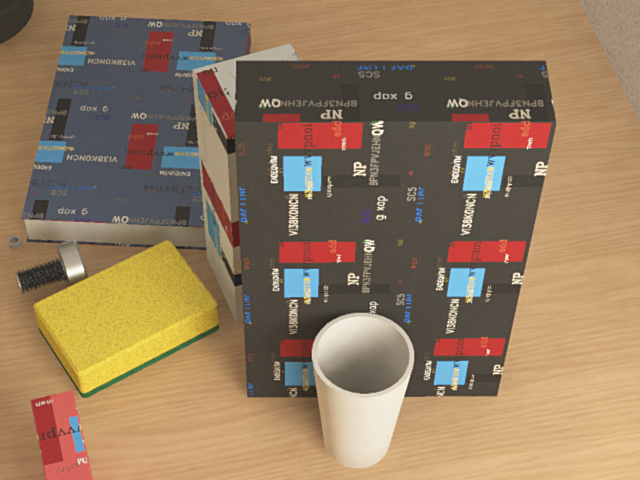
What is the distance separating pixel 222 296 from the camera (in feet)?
3.42

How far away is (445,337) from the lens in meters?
0.93

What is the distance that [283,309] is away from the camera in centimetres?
90.0

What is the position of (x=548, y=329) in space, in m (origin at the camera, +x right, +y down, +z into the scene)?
(0.172, 0.067, 1.027)

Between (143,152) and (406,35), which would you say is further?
(406,35)

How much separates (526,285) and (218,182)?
0.27 meters

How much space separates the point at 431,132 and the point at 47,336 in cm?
36.9

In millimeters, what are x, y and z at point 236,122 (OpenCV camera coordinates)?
(-47, -65, 762)

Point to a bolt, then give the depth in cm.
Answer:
(55, 269), 102.3 cm

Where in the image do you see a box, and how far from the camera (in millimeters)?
(388, 210), 823 millimeters

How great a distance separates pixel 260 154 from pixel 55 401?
9.13 inches

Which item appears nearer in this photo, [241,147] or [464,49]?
[241,147]

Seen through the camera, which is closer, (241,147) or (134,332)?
(241,147)

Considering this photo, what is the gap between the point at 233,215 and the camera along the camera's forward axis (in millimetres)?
927

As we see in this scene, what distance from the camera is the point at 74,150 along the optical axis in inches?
43.08

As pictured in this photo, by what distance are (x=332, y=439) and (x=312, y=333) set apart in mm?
74

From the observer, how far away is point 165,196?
3.496ft

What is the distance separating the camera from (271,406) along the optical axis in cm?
98.1

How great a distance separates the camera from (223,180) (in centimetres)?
91.5
